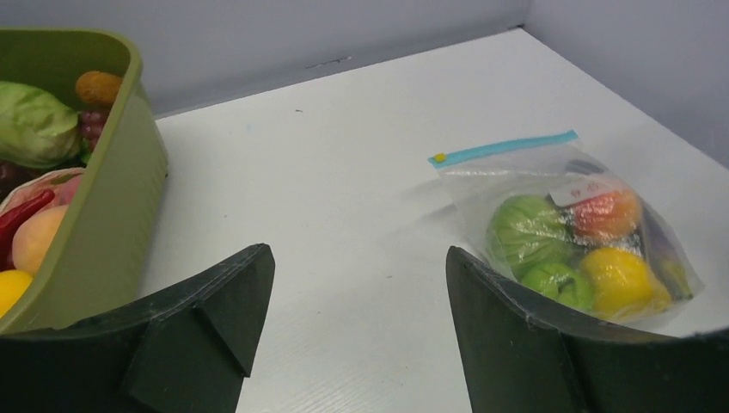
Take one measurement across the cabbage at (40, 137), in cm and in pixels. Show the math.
Real size ≈ 8.5 cm
Edge pixels: (40, 89), (40, 169)
Size in the image = 169 - 89 = 80 px
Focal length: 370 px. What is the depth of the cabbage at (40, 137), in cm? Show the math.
Depth = focal length · real size / size in the image = 370 · 8.5 / 80 = 39.3 cm
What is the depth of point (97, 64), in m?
0.428
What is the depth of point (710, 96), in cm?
61.0
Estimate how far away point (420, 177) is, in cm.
53.9
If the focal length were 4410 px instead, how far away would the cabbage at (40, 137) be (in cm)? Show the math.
Depth = focal length · real size / size in the image = 4410 · 8.5 / 80 = 468.6 cm
